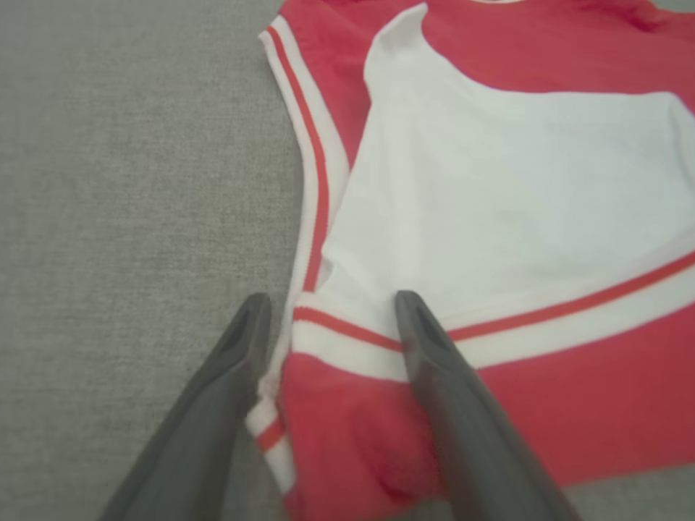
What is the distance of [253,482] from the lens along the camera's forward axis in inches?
3.08

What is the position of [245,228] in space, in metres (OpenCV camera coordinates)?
(-0.031, -0.010, 0.109)

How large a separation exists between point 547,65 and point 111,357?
0.682 ft

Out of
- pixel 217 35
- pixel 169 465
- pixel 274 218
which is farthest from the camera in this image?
pixel 217 35

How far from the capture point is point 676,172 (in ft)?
0.41

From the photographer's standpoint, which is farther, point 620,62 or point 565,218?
point 620,62

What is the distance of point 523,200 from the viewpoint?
119 mm

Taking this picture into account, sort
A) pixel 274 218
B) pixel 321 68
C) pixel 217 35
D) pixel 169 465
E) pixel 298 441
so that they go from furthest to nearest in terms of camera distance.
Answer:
pixel 217 35, pixel 321 68, pixel 274 218, pixel 298 441, pixel 169 465

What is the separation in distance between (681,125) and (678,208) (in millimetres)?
37

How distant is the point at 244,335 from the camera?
8.4cm

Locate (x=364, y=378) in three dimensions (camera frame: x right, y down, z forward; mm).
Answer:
(4, 30, 89)

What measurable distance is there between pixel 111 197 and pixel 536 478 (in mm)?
131

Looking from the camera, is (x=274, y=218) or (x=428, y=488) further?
(x=274, y=218)

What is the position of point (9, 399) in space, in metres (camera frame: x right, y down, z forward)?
(-0.082, 0.034, 0.080)

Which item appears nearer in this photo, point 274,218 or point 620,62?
point 274,218

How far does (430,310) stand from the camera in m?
0.09

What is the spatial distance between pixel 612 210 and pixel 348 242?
0.293ft

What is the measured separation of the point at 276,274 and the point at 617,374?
0.318 feet

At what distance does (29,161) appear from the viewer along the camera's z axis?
0.12 meters

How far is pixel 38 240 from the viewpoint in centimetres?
10.1

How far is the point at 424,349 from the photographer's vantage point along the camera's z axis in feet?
0.27

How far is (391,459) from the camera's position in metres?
0.08

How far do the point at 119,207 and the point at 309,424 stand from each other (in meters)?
0.09
